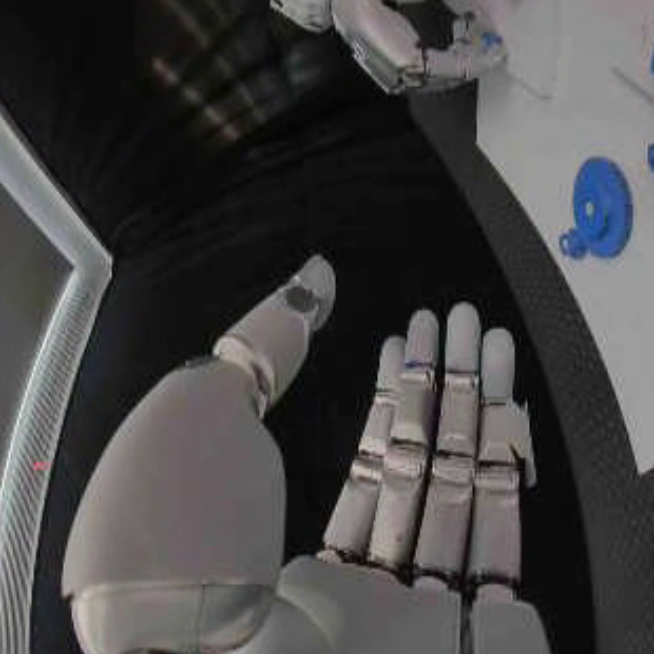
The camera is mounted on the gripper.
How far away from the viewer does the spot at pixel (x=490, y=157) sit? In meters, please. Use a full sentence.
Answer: Measured from the camera, the spot at pixel (x=490, y=157) is 0.347 metres away.
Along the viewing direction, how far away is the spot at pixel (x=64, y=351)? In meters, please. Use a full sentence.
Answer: In this image, the depth of the spot at pixel (x=64, y=351) is roughly 1.082 metres.
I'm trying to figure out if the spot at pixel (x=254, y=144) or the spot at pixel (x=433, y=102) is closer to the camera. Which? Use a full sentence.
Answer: Between the spot at pixel (x=254, y=144) and the spot at pixel (x=433, y=102), the one closer to the camera is the spot at pixel (x=433, y=102).
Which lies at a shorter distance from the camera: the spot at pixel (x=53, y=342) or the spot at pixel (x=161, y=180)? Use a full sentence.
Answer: Checking the spot at pixel (x=53, y=342) against the spot at pixel (x=161, y=180), the one with less depth is the spot at pixel (x=53, y=342).
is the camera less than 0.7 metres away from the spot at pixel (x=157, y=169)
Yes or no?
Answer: no
